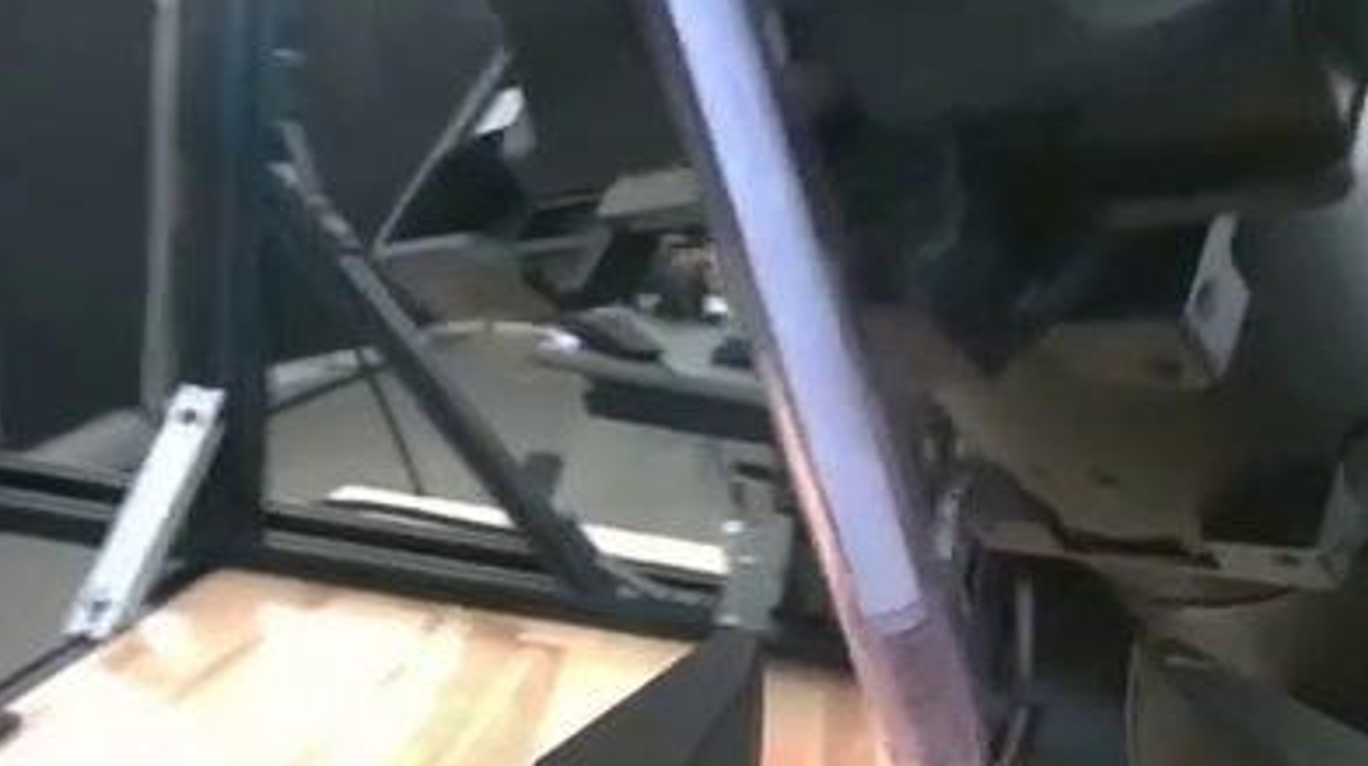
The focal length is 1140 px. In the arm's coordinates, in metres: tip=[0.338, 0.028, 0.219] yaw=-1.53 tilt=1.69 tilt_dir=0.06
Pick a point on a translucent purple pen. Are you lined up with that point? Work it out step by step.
Translucent purple pen: pixel (785, 337)
Spot straight below the gripper: (953, 677)
Gap right in the image: about -0.021 m
Gap up in the image: about -0.011 m, ignoring height (the point only appears above the landing spot because of the viewpoint)
Image right, in the arm's axes = (cos(yaw), sin(yaw)) = (cos(-1.53), sin(-1.53)) = (0.041, -0.999)
Image up, in the arm's axes = (-sin(yaw), cos(yaw)) = (0.999, 0.041)
Move = gap right * image right + gap up * image up = -0.021 * (0.041, -0.999) + (-0.011) * (0.999, 0.041) = (-0.012, 0.021) m
Target = tip + move = (0.338, 0.028) + (-0.012, 0.021) = (0.326, 0.049) m
Distance to move = sqrt((-0.012)^2 + 0.021^2) = 0.024 m
Lined up (within 0.02 m)? 0.024 >= 0.02, so no
